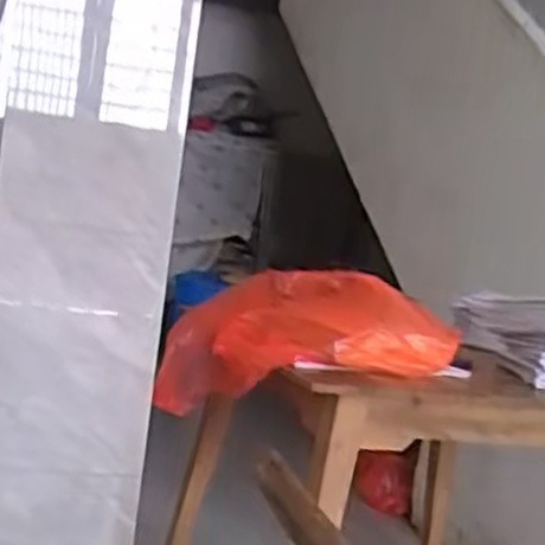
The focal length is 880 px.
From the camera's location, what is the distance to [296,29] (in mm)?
2824

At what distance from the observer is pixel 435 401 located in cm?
131.4

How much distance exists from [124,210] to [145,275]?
10.5 centimetres

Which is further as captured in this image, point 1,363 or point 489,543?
point 489,543

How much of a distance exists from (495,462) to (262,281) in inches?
28.39

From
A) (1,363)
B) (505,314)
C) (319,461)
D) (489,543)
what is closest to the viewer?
(319,461)

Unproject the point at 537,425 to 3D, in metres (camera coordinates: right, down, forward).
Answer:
(0.390, 0.227, 1.327)

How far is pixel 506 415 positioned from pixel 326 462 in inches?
12.30

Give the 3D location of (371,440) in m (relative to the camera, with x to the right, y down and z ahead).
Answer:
(0.138, 0.235, 1.241)

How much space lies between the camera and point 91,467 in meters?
1.377

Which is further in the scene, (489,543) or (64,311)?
(489,543)

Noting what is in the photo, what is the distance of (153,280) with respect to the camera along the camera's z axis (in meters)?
1.319

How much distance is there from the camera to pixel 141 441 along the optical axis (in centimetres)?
139.1

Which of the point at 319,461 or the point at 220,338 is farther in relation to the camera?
the point at 220,338

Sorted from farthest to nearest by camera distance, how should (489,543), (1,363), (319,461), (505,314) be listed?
(489,543)
(505,314)
(1,363)
(319,461)

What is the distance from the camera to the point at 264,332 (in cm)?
126.5

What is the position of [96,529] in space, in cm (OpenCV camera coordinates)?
(-28.3, 41.3, 139.7)

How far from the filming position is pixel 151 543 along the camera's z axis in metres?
1.860

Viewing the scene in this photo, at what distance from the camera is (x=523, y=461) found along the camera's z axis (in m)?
1.769

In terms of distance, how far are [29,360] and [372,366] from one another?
513 mm

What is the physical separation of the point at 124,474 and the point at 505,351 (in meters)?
0.659

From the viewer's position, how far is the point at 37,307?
1303mm

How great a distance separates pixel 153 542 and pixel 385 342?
2.941ft
